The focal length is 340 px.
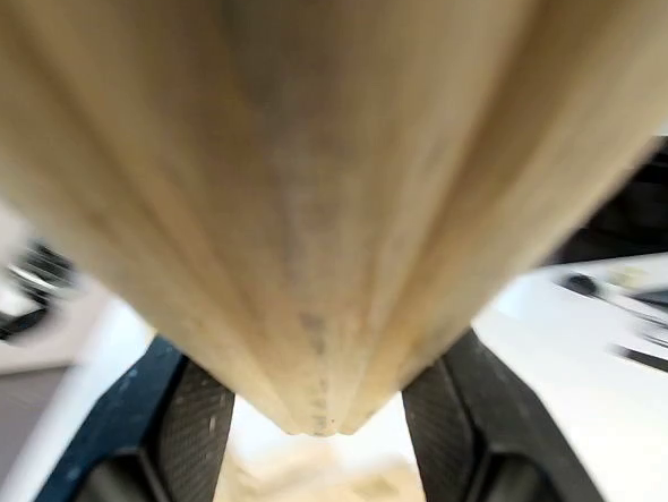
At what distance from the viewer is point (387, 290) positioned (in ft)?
0.175

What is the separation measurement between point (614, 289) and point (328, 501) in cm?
83.8

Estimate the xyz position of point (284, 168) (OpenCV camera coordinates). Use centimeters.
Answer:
(-0.6, -1.0, 4.1)

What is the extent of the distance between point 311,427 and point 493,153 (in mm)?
81

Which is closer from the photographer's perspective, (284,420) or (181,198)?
(181,198)

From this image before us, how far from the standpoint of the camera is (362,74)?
37 millimetres

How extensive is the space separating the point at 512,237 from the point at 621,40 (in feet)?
0.078

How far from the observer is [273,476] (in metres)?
0.354

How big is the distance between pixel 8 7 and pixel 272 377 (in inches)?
2.46

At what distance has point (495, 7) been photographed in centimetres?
3.4

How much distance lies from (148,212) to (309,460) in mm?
409

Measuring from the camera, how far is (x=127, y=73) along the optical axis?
3.6cm

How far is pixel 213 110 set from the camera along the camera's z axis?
0.038m

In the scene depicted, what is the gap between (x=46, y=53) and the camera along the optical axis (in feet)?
0.114

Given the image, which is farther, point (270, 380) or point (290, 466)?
point (290, 466)

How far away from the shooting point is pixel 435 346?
6.4 cm

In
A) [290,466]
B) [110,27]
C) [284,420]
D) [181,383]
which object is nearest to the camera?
[110,27]

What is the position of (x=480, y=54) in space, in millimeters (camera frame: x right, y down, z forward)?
(15, -19, 36)

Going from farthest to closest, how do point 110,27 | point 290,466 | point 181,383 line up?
point 290,466
point 181,383
point 110,27

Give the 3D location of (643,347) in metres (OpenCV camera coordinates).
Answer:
(0.543, 0.169, 0.596)

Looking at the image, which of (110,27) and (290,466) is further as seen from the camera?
(290,466)

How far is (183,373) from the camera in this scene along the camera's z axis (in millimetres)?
61
